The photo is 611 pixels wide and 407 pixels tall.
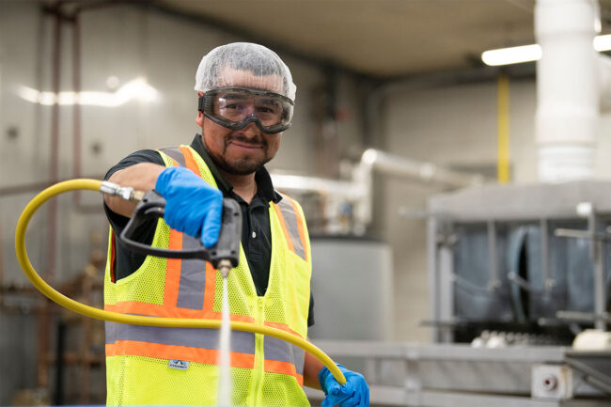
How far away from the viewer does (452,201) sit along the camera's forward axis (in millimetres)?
4805

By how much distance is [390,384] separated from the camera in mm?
3893

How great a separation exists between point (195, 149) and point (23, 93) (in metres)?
6.01

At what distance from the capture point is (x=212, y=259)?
154 cm

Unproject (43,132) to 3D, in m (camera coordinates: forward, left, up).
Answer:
(7.89, 2.41, 0.66)

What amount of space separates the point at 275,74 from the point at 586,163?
2858 mm

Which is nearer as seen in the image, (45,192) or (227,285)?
(45,192)

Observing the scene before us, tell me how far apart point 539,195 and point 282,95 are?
262 centimetres

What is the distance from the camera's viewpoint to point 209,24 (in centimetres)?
960

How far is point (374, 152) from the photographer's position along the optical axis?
10.1m

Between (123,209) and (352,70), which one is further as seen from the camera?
(352,70)

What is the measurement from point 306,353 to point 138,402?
1.82 ft

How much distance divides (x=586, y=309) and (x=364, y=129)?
25.6 feet

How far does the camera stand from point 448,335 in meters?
4.79

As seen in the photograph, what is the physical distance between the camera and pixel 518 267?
453cm

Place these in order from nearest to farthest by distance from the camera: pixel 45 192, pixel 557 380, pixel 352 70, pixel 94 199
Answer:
1. pixel 45 192
2. pixel 557 380
3. pixel 94 199
4. pixel 352 70

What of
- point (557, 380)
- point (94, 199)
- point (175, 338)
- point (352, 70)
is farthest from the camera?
point (352, 70)

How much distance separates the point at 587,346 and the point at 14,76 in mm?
5717

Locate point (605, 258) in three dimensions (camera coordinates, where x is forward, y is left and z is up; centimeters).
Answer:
(425, -149, -27)

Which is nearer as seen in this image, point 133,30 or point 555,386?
point 555,386

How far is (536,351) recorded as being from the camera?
3449 millimetres

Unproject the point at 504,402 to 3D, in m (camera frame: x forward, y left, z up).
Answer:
(3.52, -0.82, -0.82)

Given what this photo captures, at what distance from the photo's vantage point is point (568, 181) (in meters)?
4.32
